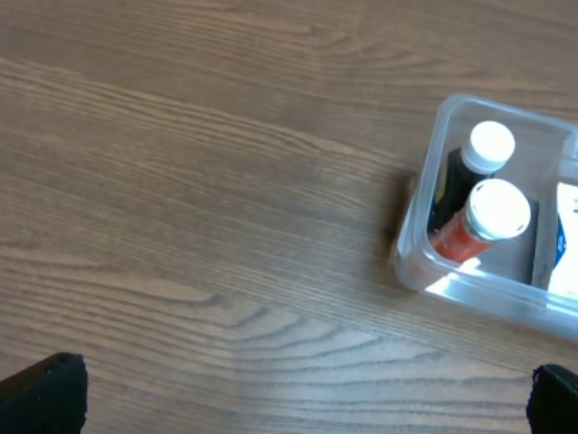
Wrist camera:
Q: Measure the surface at (255, 381) to the surface at (419, 380), straight line. Measure in m. Number only.
A: 0.124
Q: Tell me the distance from the viewpoint to the surface at (542, 403). Measure in m. Number only.
A: 0.089
Q: What's the camera's distance to the surface at (419, 380), in m? Number only.
A: 0.349
Q: Looking at this photo, what's the depth of the surface at (236, 252), in m? Number only.
A: 0.379
